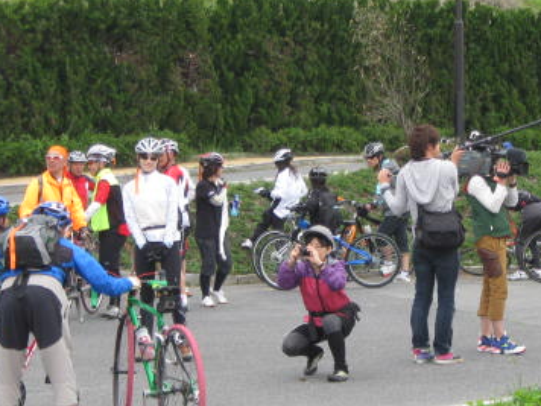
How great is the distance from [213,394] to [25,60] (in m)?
15.5

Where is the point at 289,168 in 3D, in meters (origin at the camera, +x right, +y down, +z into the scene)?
(0.25, -0.47, 18.71)

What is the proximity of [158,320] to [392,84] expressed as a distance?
20.5 metres

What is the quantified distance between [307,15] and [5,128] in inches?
277

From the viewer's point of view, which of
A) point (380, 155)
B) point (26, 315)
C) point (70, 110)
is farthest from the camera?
point (70, 110)

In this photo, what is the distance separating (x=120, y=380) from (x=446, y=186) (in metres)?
3.65

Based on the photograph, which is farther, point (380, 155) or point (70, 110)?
point (70, 110)

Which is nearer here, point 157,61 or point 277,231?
point 277,231

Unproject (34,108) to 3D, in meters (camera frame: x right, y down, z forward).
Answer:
(-4.28, -1.71, 25.60)

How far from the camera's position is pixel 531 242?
19326 millimetres

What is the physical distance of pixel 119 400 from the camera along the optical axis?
9.72 m

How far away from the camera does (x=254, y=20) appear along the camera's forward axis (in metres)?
28.2

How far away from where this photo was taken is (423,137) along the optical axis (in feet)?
39.4

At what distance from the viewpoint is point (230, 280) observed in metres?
19.4

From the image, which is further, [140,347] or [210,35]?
[210,35]

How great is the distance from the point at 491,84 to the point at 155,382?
74.7 ft

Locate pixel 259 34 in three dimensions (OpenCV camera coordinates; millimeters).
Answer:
(-227, -3389, 28170)

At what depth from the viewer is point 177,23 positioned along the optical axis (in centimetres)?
2727

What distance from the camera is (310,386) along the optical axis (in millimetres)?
11463

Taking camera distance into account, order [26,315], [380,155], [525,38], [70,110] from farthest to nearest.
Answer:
[525,38], [70,110], [380,155], [26,315]

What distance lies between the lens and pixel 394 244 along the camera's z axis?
61.9 ft

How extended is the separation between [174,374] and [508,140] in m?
21.7

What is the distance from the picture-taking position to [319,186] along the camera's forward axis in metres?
18.4
